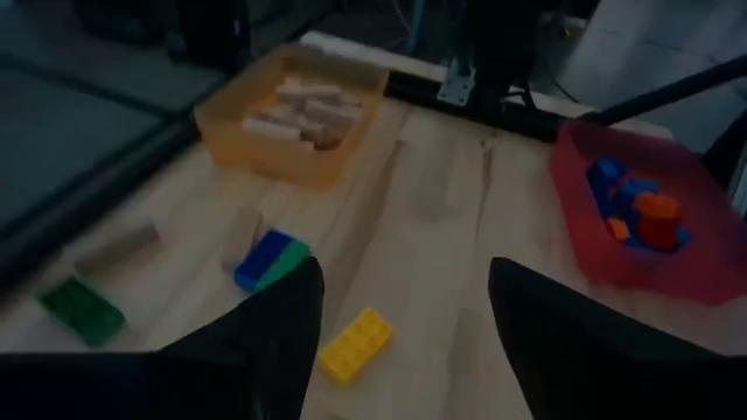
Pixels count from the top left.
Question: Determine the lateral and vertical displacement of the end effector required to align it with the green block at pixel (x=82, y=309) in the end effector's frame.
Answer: 250 millimeters left, 123 millimeters down

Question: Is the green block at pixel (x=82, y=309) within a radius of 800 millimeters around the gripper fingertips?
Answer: yes

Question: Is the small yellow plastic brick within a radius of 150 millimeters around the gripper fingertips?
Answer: no

